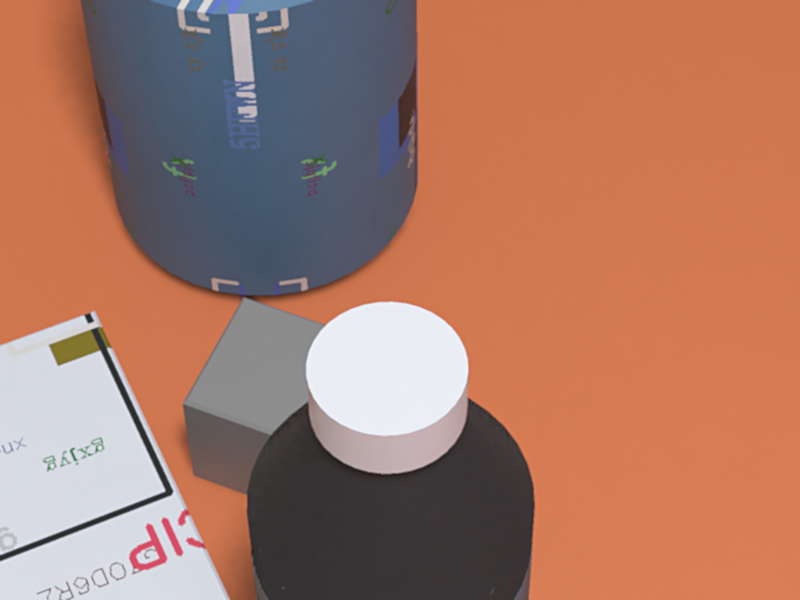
- Tell me how far into the scene the spot at x=499, y=90 sits, measured from the camera. Reply in plain English.
- Estimated at 671 millimeters.
- Tell me how far into the scene the spot at x=169, y=530 sits, measured from the camera. Reply in plain English.
- Estimated at 521 millimeters.
- Tell me how far into the scene the spot at x=74, y=485 sits, measured from the camera. Reply in plain English.
- Estimated at 529 millimeters.
- Tell me how far into the scene the spot at x=366, y=436 sits, measured from the camera. Reply in plain English.
- Estimated at 421 millimeters.
- Tell me how far into the scene the spot at x=383, y=199 sits, measured from the camera. Reply in plain English.
- Estimated at 614 millimeters.
- Tell me how far into the scene the spot at x=334, y=584 sits, measured from the camera. Reply in plain English.
- Estimated at 447 millimeters.
- Depth estimate for the spot at x=178, y=209, please. Reply in plain English.
- About 599 millimeters from the camera.
